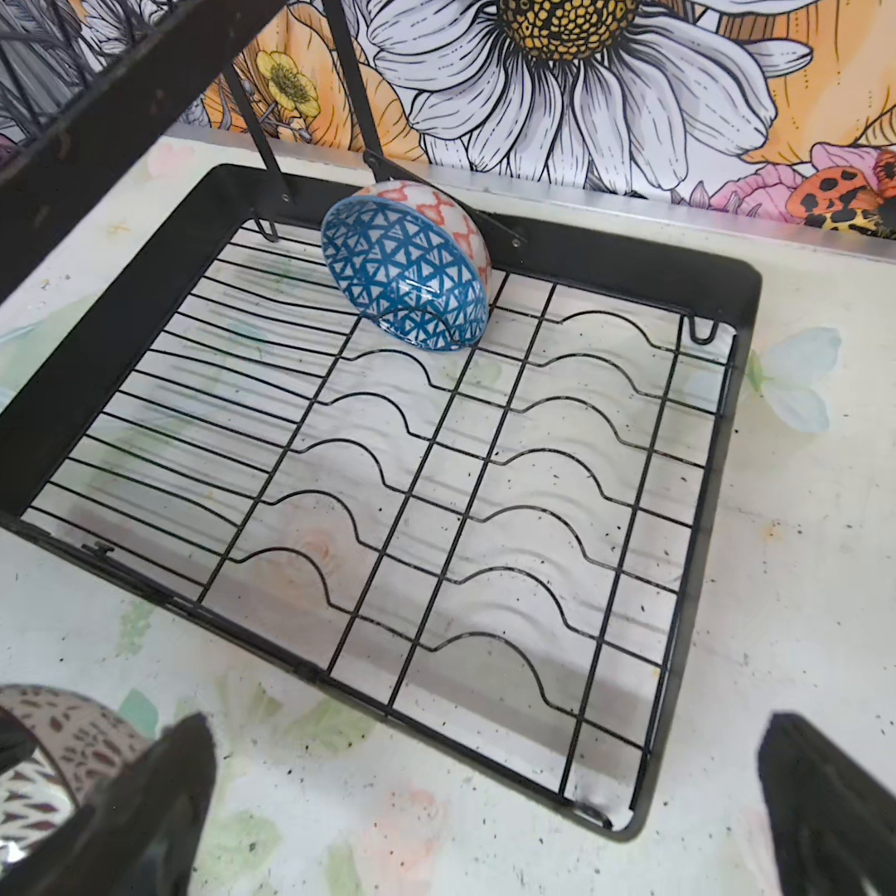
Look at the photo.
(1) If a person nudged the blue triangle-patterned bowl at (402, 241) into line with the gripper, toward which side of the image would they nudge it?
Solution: right
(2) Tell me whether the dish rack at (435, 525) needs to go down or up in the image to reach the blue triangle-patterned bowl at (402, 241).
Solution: up
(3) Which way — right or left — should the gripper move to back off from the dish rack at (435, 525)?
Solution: right
